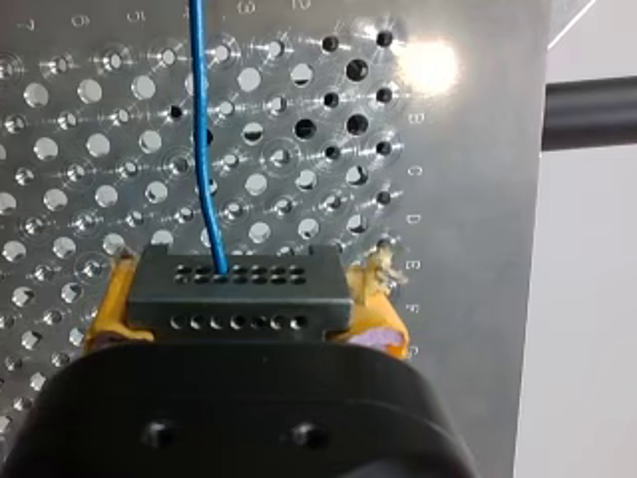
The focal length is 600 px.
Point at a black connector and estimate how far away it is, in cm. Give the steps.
Pixel: (235, 285)
Edges: (128, 293), (349, 293)
Size in the image = 349 - 128 = 221 px
Actual size ≈ 4.5 cm
Distance = focal length × actual size / size in the image = 600 × 4.5 / 221 = 12.2 cm
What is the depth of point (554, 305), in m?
0.297
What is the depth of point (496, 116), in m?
0.233
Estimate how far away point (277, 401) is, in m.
0.080
